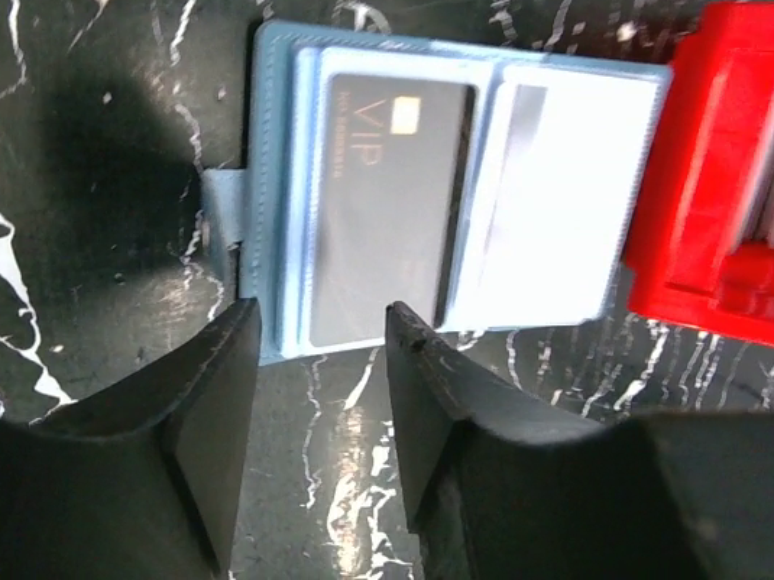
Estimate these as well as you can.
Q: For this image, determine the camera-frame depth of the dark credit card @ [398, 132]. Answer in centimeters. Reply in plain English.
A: The distance between the lens and the dark credit card @ [398, 132] is 17 cm.
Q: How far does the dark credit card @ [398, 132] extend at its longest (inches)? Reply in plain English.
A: The estimate for the length of the dark credit card @ [398, 132] is 3 in.
